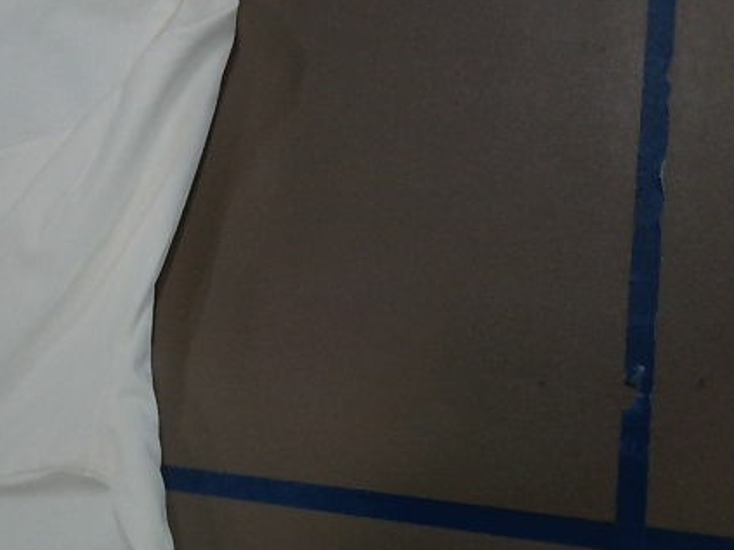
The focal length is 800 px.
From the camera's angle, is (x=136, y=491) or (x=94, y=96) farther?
(x=94, y=96)

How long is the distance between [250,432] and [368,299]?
2.81 inches

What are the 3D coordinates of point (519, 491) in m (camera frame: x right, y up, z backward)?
(0.056, -0.079, -0.295)

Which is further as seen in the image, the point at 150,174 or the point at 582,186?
the point at 150,174

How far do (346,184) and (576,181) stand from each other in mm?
90

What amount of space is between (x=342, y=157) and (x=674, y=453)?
169mm

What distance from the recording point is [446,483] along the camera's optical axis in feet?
0.982

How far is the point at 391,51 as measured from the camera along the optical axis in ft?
1.108

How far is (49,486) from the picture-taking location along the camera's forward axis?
0.326m

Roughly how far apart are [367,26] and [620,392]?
179 mm

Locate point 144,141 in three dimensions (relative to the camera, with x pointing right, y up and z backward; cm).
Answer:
(-9.8, 5.9, -35.0)

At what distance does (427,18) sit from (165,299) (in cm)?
16.0

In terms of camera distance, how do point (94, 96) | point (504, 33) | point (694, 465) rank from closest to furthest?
point (694, 465), point (504, 33), point (94, 96)

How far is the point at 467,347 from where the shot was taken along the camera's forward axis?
0.308 m

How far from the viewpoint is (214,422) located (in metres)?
0.320

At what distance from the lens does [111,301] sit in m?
0.338

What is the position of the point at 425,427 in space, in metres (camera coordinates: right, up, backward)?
(0.022, -0.058, -0.305)

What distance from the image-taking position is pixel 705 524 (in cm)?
28.2

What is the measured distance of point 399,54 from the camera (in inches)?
13.26

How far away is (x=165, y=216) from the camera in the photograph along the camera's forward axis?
0.341m

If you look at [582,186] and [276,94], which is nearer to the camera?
[582,186]

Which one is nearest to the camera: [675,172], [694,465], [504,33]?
[694,465]
